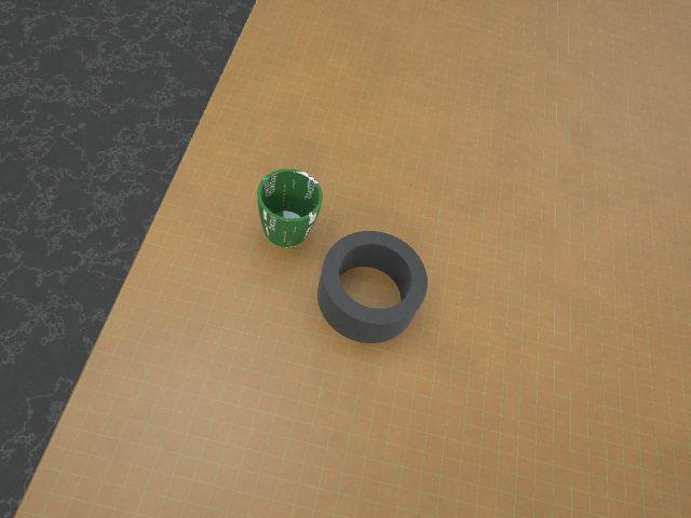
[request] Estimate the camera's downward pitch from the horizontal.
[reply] about 58 deg
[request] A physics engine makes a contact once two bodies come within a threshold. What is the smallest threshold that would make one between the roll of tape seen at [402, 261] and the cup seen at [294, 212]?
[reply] about 1.3 in
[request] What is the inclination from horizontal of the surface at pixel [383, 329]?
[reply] about 90 deg
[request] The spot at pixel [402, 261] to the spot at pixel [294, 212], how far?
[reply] about 5.7 in
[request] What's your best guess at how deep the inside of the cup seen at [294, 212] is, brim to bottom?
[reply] about 2.4 in
